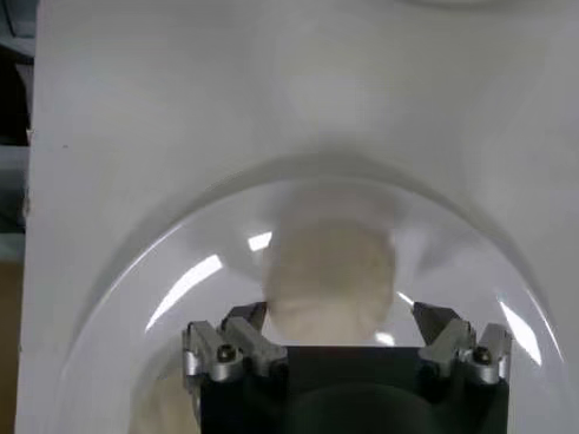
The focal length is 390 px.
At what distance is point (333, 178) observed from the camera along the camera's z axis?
0.244m

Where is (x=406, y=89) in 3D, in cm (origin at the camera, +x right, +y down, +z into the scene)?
(8.4, -9.2, 27.2)

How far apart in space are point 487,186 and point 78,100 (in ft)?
0.957

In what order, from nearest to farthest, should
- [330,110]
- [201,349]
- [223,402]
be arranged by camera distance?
[223,402] → [201,349] → [330,110]

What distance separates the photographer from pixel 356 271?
0.252m

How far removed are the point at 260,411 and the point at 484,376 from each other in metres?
0.083

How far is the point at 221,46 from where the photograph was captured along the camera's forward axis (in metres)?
0.277

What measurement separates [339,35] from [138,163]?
6.57 inches

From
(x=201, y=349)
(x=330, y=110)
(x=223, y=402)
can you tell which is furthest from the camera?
(x=330, y=110)

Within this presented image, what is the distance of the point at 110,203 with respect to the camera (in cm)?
26.9

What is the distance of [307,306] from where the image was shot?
0.826 feet

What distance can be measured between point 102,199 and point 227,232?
0.300 ft

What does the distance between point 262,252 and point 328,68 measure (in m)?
0.139

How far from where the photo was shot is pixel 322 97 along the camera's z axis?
27.3 centimetres

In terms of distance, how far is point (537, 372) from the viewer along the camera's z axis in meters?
0.244

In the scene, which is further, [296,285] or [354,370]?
[296,285]

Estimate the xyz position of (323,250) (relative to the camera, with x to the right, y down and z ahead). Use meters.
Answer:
(0.023, 0.022, 0.251)

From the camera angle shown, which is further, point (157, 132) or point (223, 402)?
point (157, 132)

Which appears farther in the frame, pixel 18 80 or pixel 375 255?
pixel 18 80

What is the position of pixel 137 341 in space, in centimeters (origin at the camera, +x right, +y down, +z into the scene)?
(-9.3, 7.6, 24.5)

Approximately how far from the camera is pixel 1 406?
99.0 cm

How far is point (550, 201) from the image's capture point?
0.869ft

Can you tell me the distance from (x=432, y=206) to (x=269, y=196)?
10.4cm
